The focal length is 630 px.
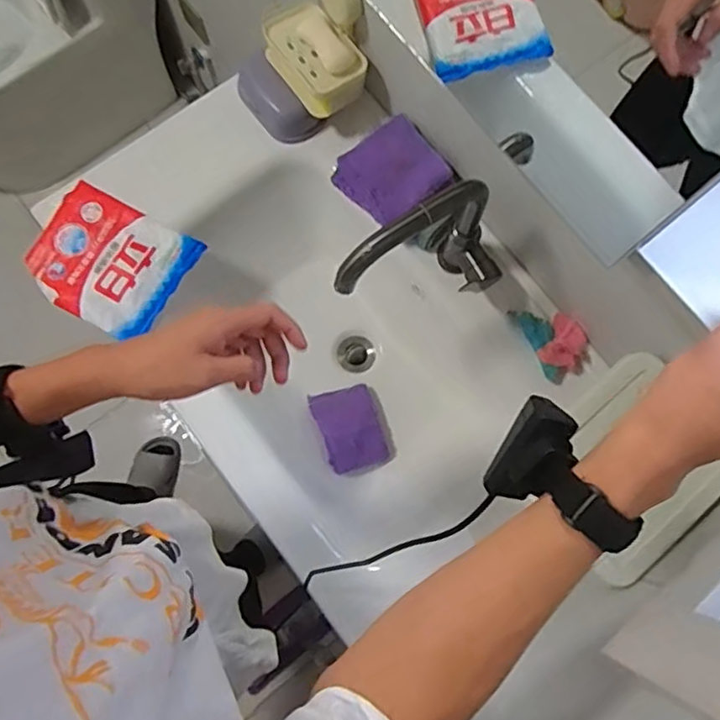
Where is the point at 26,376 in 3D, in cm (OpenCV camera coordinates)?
(-23.7, 1.2, 44.5)

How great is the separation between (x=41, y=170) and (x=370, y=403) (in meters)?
1.360

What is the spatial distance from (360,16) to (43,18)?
3.017ft

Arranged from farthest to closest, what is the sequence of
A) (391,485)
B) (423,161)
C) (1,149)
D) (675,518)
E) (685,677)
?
(1,149) > (391,485) > (423,161) > (675,518) > (685,677)

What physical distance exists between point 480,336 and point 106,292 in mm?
493

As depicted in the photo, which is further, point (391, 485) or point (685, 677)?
point (391, 485)

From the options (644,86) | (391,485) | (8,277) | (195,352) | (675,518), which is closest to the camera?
(195,352)

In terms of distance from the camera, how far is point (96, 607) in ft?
1.110

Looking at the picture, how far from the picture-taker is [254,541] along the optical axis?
148.6 centimetres

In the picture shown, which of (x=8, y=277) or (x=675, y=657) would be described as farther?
(x=8, y=277)

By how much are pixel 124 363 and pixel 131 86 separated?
1.350m

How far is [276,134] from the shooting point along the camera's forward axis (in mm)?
882

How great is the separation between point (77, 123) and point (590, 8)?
152.9 cm

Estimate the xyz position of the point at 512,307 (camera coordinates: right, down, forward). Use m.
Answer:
(0.208, -0.072, 0.855)

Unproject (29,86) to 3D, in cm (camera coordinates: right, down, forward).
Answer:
(-78.3, -64.8, 149.2)

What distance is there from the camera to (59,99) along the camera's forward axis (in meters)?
1.546

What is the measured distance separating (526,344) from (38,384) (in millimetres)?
573

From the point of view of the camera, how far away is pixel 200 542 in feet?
2.226

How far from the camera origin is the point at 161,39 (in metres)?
1.419

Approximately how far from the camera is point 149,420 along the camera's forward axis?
1.563 meters

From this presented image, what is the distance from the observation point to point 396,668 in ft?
1.263

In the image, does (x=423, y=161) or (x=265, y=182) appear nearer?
(x=423, y=161)

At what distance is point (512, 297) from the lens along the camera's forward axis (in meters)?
0.853
